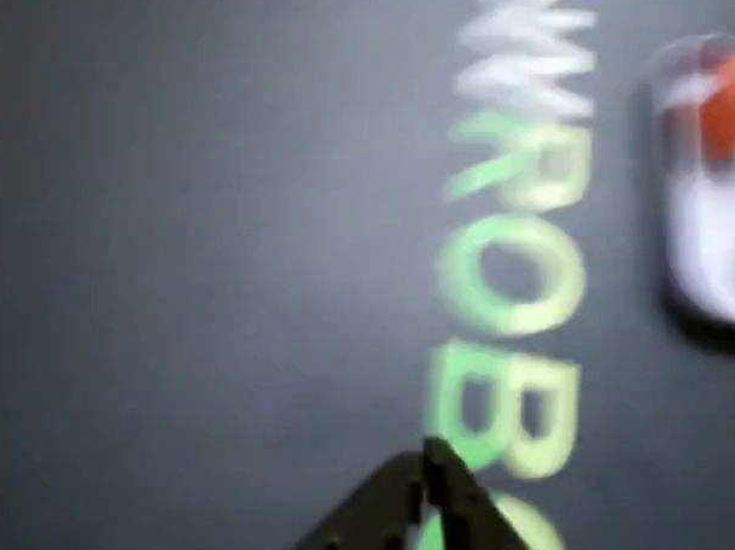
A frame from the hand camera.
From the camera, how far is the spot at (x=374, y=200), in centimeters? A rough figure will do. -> That's 12 cm.
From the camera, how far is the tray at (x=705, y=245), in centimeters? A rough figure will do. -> That's 14 cm.
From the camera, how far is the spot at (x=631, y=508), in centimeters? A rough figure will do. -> That's 11 cm.
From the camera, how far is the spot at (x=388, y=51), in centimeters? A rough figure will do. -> That's 14 cm.
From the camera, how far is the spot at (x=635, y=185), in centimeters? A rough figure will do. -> That's 14 cm.
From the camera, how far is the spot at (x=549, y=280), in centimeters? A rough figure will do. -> That's 13 cm.
